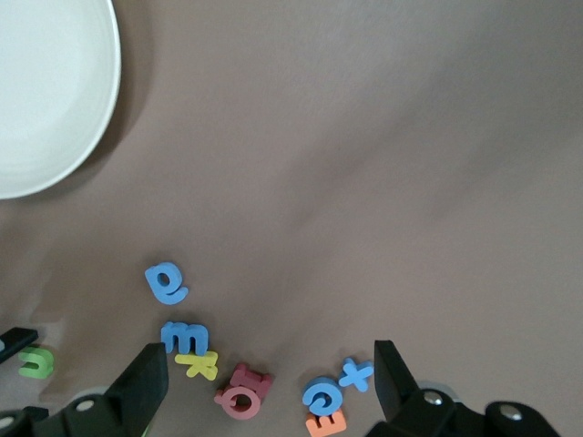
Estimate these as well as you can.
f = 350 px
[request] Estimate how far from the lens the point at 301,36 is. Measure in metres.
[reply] 0.233 metres
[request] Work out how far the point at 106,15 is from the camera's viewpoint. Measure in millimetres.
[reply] 216 millimetres
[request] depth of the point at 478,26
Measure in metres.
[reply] 0.229 metres
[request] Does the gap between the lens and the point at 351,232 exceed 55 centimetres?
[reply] no
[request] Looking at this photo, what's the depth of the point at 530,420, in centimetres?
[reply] 9.2 centimetres
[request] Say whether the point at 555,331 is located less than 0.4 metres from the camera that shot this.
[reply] yes
